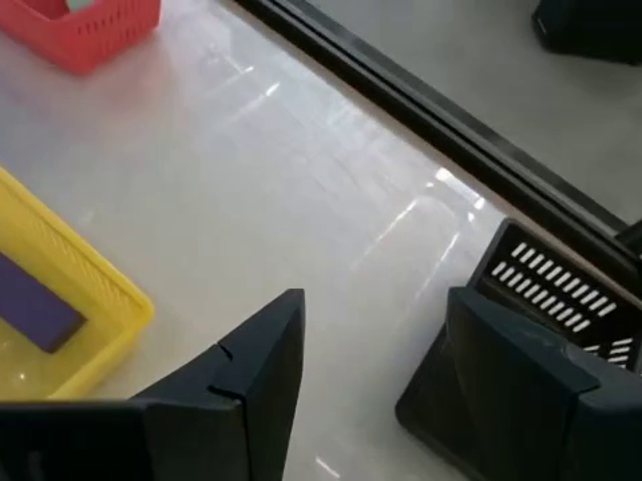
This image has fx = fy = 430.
What's the depth of point 329,106 in this frame?
1. 726 mm
2. 386 mm
2.
how far away is point 296,63 from the camera in this shot
1. 2302 mm
2. 1287 mm
3. 719 mm
4. 402 mm
4.
So how far is point 234,75 from point 296,63?
1. 103 mm
2. 35 mm
3. 60 mm
3.
Looking at this photo, what's the depth of point 234,75?
1. 809 mm
2. 380 mm
3. 178 mm
2.
